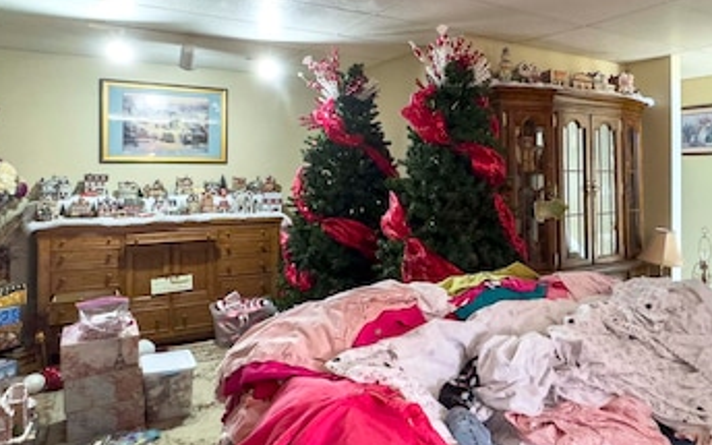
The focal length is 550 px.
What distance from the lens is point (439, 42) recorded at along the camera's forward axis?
3028 mm

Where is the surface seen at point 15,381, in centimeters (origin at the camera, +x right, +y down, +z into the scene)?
(-193, 95, 370)

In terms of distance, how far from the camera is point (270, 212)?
17.3ft

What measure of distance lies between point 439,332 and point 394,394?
35 cm

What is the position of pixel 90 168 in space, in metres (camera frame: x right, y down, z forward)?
(-2.06, -0.42, 5.02)

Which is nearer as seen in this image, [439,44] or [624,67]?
[439,44]

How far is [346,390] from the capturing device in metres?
1.31

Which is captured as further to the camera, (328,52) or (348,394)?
(328,52)

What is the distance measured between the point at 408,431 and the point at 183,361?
2.55 m

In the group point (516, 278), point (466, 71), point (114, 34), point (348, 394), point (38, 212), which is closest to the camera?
point (348, 394)

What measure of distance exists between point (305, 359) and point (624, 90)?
321 centimetres

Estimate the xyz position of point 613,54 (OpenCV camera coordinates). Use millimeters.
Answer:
(1960, -1276, 3901)

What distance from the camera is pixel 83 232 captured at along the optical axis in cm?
457

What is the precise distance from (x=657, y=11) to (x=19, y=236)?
15.5ft

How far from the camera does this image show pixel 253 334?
5.81 ft

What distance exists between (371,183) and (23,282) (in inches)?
111

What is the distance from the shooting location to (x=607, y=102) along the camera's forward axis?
359 centimetres

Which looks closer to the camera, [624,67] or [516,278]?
[516,278]

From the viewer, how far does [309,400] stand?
4.24ft

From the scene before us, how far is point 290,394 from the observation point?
136 cm

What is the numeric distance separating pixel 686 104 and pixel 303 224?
154 inches

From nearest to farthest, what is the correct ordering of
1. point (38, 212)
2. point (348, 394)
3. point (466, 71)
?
point (348, 394), point (466, 71), point (38, 212)

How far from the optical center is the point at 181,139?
529 centimetres
